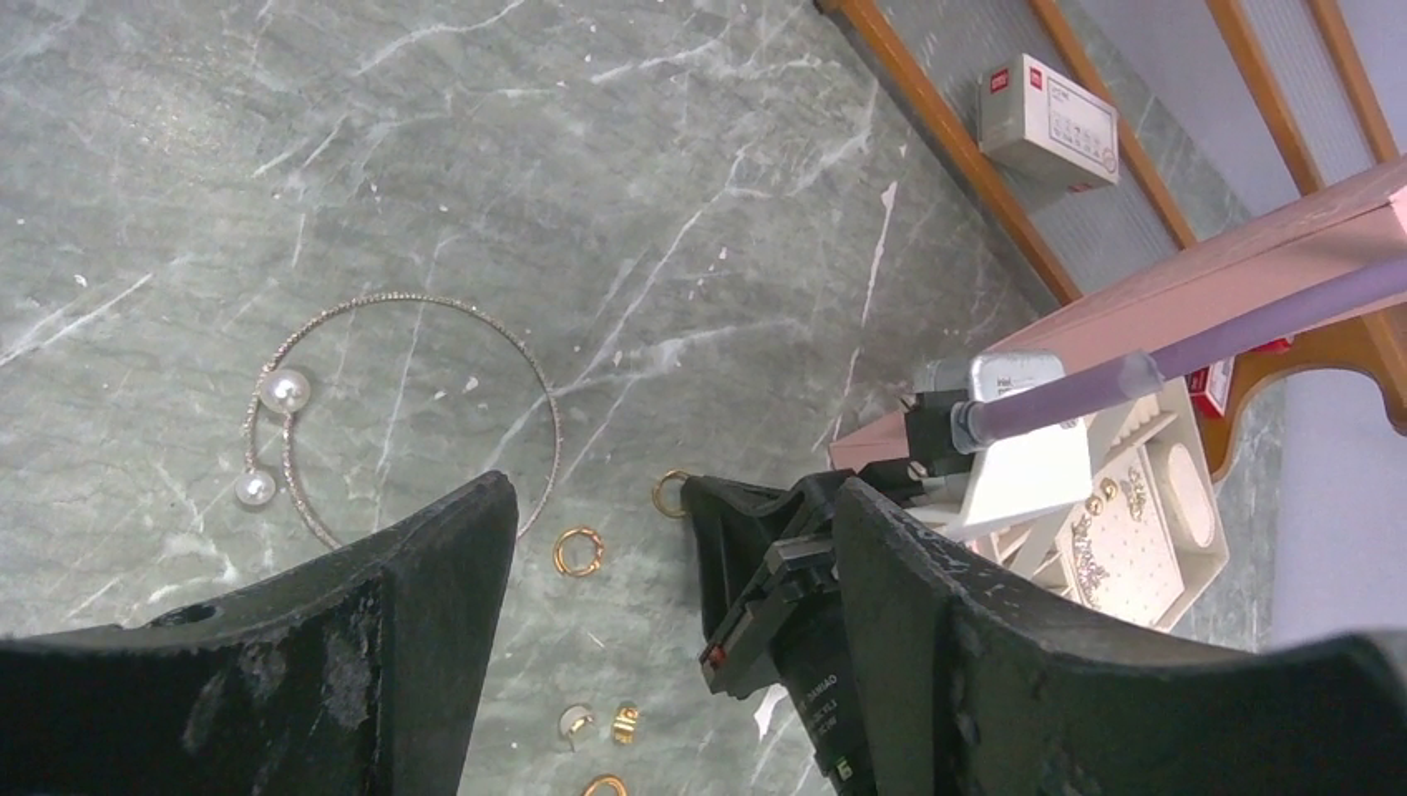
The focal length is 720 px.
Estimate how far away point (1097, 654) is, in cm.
6.1
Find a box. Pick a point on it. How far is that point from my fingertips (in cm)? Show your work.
Where the fingertips would meet: at (672, 486), depth ≈ 14.9 cm
Box: at (1047, 123), depth ≈ 44.6 cm
Forward = object depth − fingertip depth = 44.6 − 14.9 = 29.7 cm
Right of the fingertips ≈ 22.3 cm
Down from the fingertips ≈ -19.3 cm
Distance = √(forward² + right² + down²) = √(29.7² + 22.3² + (-19.3)²) = 41.9 cm
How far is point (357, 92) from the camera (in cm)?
27.5
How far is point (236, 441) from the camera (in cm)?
24.3
